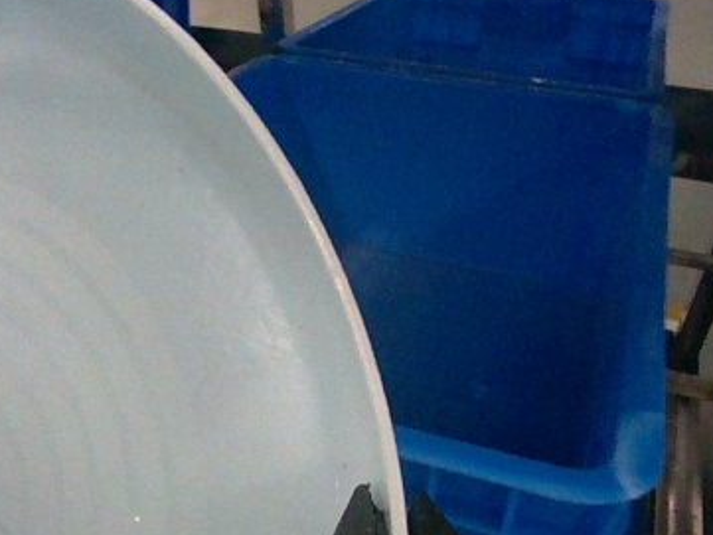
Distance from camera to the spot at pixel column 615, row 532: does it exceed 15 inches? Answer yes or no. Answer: no
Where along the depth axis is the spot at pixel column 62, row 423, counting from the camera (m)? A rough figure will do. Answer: The distance from the camera to the spot at pixel column 62, row 423 is 0.12 metres.
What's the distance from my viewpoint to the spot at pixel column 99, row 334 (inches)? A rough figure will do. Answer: Measured from the camera, the spot at pixel column 99, row 334 is 5 inches away.
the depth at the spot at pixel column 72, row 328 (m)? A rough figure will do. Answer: The camera sees the spot at pixel column 72, row 328 at a depth of 0.12 metres.
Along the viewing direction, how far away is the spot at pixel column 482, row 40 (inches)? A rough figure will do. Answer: The spot at pixel column 482, row 40 lies at roughly 42 inches from the camera.
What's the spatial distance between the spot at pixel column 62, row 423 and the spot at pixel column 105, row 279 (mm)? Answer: The estimated distance from the spot at pixel column 105, row 279 to the spot at pixel column 62, row 423 is 24 millimetres.
